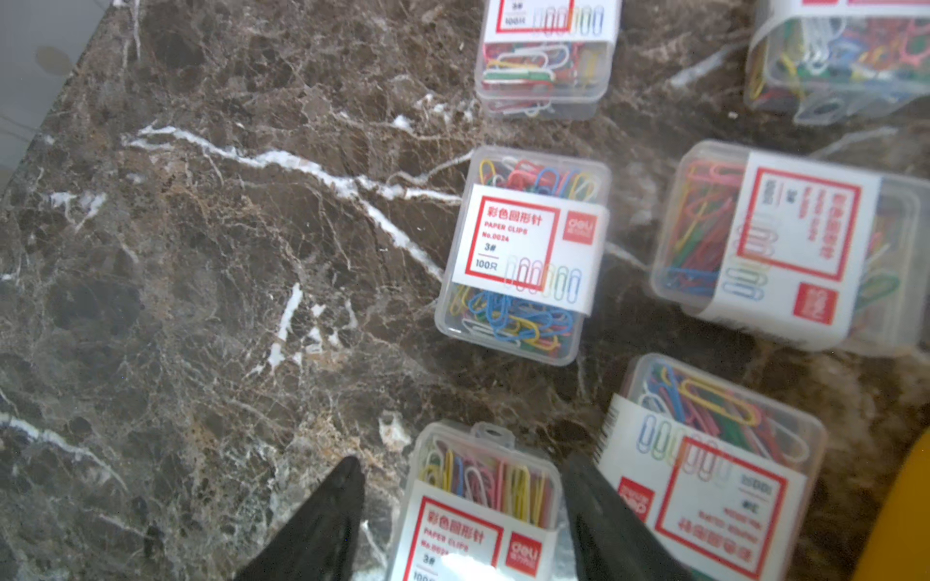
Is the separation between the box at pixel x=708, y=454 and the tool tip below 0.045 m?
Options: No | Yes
No

